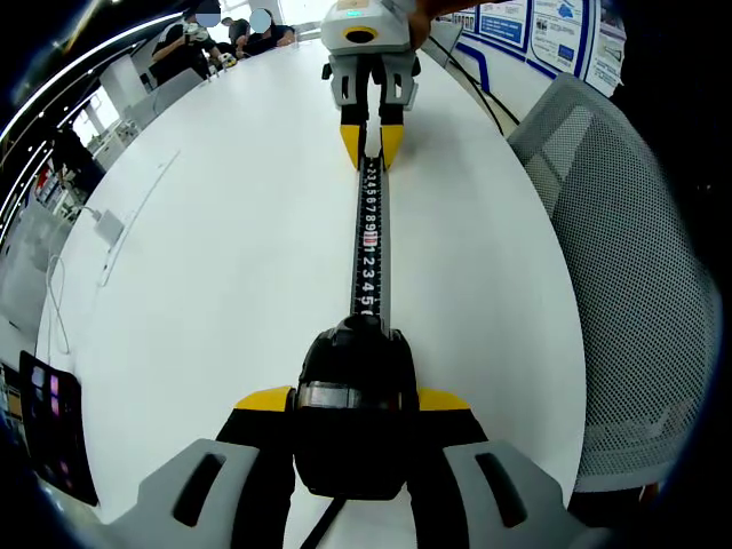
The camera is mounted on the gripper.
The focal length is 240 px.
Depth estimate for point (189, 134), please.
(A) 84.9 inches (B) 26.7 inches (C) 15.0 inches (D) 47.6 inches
(C) 15.0 inches
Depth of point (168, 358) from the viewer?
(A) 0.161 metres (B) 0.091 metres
(A) 0.161 metres
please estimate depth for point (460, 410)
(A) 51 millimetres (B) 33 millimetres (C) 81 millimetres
(C) 81 millimetres
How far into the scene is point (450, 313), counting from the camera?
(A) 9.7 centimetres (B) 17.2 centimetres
(B) 17.2 centimetres
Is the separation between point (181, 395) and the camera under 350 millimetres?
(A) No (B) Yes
(B) Yes
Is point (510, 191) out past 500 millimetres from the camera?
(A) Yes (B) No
(B) No
